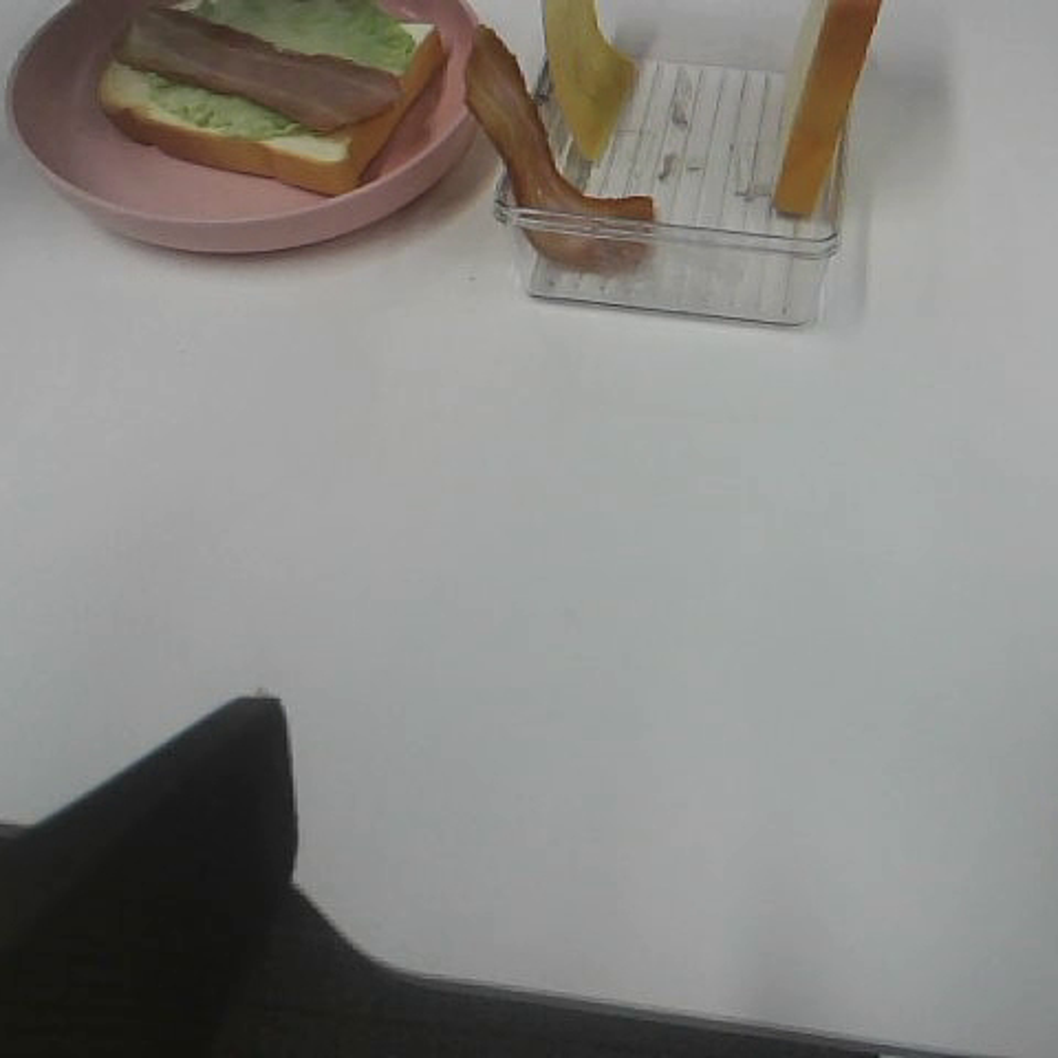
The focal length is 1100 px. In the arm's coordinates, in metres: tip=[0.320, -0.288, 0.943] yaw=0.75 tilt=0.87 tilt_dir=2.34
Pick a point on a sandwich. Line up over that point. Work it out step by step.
Sandwich: at (287, 89)
Where the gripper would land: (686, 975)
Offset right in the image: about -0.165 m
Offset up in the image: about 0.345 m
Image right, in the arm's axes = (cos(yaw), sin(yaw)) = (cos(0.75), sin(0.75)) = (0.732, 0.682)
Image up, in the arm's axes = (-sin(yaw), cos(yaw)) = (-0.682, 0.732)
Move = offset right * image right + offset up * image up = -0.165 * (0.732, 0.682) + 0.345 * (-0.682, 0.732) = (-0.356, 0.140) m
Target = tip + move = (0.320, -0.288) + (-0.356, 0.140) = (-0.036, -0.148) m
Distance to move = sqrt((-0.356)^2 + 0.140^2) = 0.383 m
Lined up already (within 0.02 m)? 0.383 >= 0.02, so no
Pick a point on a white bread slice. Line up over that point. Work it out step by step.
White bread slice: at (832, 49)
Where the gripper would land: (686, 975)
Offset right in the image: about 0.057 m
Offset up in the image: about 0.315 m
Image right, in the arm's axes = (cos(yaw), sin(yaw)) = (cos(0.75), sin(0.75)) = (0.732, 0.682)
Image up, in the arm's axes = (-sin(yaw), cos(yaw)) = (-0.682, 0.732)
Move = offset right * image right + offset up * image up = 0.057 * (0.732, 0.682) + 0.315 * (-0.682, 0.732) = (-0.173, 0.269) m
Target = tip + move = (0.320, -0.288) + (-0.173, 0.269) = (0.147, -0.019) m
Distance to move = sqrt((-0.173)^2 + 0.269^2) = 0.320 m
Lined up already (within 0.02 m)? 0.320 >= 0.02, so no
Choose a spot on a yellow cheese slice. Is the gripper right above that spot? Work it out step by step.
Yellow cheese slice: at (591, 76)
Where the gripper would land: (686, 975)
Offset right in the image: about -0.039 m
Offset up in the image: about 0.371 m
Image right, in the arm's axes = (cos(yaw), sin(yaw)) = (cos(0.75), sin(0.75)) = (0.732, 0.682)
Image up, in the arm's axes = (-sin(yaw), cos(yaw)) = (-0.682, 0.732)
Move = offset right * image right + offset up * image up = -0.039 * (0.732, 0.682) + 0.371 * (-0.682, 0.732) = (-0.282, 0.245) m
Target = tip + move = (0.320, -0.288) + (-0.282, 0.245) = (0.038, -0.043) m
Distance to move = sqrt((-0.282)^2 + 0.245^2) = 0.374 m
Lined up (within 0.02 m)? 0.374 >= 0.02, so no
